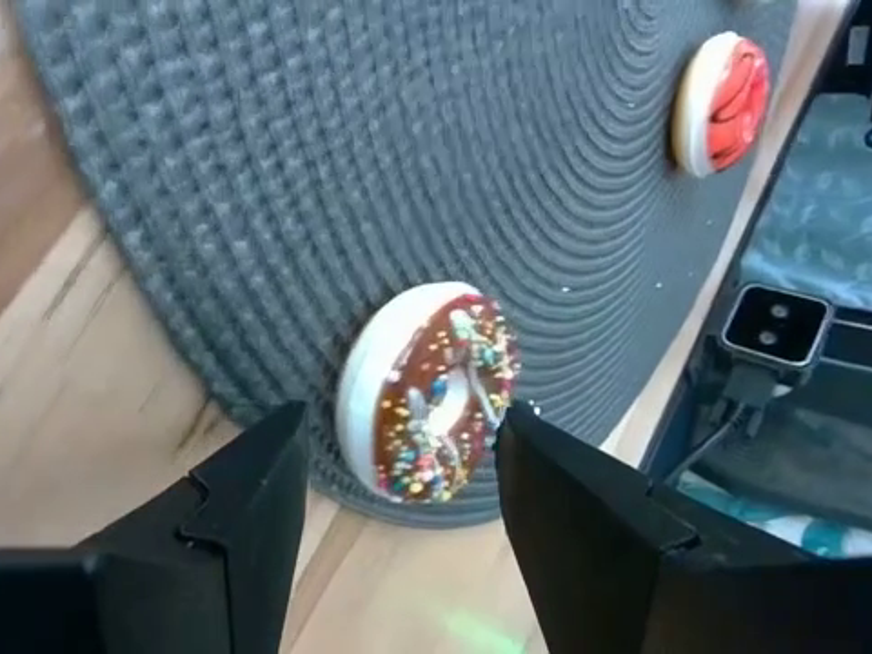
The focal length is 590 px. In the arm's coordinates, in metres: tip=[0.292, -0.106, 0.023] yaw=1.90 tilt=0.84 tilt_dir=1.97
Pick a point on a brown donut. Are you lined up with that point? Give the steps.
Brown donut: at (429, 416)
Where the gripper would land if it went straight down: (394, 429)
Error right in the picture ≈ 0.009 m
Error up in the picture ≈ 0.000 m
Picture right, in the arm's axes = (cos(yaw), sin(yaw)) = (cos(1.90), sin(1.90)) = (-0.323, 0.946)
Picture up, in the arm's axes = (-sin(yaw), cos(yaw)) = (-0.946, -0.323)
Move = error right × picture right + error up × picture up = 0.009 × (-0.323, 0.946) + 0.000 × (-0.946, -0.323) = (-0.003, 0.009) m
New position = tip + move = (0.292, -0.106) + (-0.003, 0.009) = (0.289, -0.097) m
Distance to move = √((-0.003)² + 0.009²) = 0.009 m
Lined up (within 0.02 m)? 0.009 < 0.02, so yes
